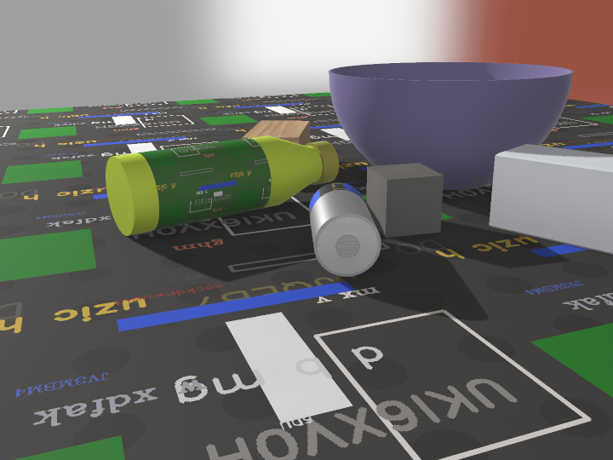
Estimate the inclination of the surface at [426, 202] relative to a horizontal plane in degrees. 90°.
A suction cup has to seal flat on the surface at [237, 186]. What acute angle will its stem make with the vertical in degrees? 89°.
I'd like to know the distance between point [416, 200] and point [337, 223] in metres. 0.08 metres.
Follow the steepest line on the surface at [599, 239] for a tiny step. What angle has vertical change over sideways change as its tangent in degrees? 90°.
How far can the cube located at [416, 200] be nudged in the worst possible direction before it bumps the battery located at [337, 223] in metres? 0.01 metres.
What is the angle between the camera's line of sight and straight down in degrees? 71°.
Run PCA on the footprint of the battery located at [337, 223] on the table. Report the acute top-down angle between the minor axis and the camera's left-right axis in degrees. 2°.
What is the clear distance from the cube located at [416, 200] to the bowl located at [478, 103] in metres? 0.03 metres.
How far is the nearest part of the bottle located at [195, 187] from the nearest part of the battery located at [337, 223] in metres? 0.05 metres.
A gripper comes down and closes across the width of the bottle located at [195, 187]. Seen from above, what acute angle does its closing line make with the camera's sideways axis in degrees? 55°.
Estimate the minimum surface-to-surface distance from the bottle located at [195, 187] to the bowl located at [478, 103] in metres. 0.02 metres.
